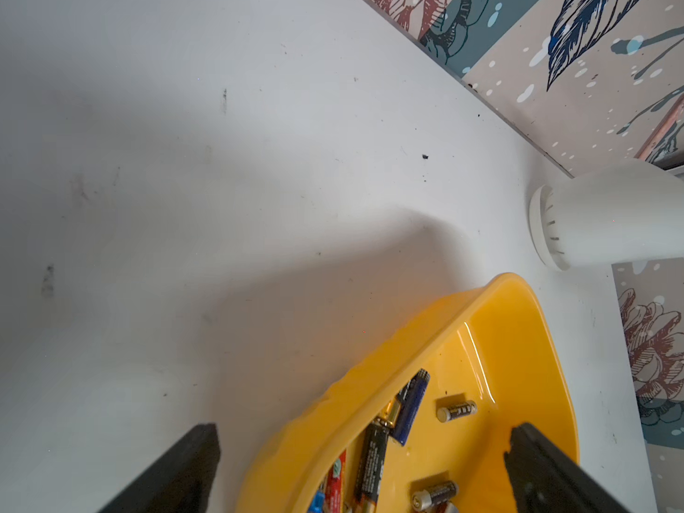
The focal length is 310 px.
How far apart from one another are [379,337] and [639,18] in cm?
46.8

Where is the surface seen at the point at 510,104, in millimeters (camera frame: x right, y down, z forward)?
(255, -214, 455)

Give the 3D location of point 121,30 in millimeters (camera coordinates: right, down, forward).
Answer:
(-106, -102, 160)

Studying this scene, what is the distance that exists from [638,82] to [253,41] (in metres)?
0.552

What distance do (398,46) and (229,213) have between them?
0.242 metres

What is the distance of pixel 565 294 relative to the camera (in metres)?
0.441

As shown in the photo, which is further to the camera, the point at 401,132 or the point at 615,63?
the point at 615,63

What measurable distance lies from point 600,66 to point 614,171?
0.167 meters

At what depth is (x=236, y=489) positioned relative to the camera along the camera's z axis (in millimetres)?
147

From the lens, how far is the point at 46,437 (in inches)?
4.61

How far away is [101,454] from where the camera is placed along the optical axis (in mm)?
124

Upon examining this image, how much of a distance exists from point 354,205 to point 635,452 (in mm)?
683

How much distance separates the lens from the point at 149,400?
0.136 meters

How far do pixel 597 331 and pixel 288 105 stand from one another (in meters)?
0.591

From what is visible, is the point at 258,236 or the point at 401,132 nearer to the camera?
the point at 258,236

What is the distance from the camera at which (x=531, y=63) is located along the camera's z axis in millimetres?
390

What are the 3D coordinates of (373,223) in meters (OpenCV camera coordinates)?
(0.024, -0.023, 0.233)

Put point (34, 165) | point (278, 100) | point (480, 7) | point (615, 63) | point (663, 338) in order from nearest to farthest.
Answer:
point (34, 165) → point (278, 100) → point (480, 7) → point (615, 63) → point (663, 338)

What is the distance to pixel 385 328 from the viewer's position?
0.721 feet

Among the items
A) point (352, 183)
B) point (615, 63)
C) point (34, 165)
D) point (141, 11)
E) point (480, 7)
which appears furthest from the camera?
point (615, 63)

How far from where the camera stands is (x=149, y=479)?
75 mm

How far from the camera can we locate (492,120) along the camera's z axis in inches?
15.64

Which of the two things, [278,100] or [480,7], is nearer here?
[278,100]
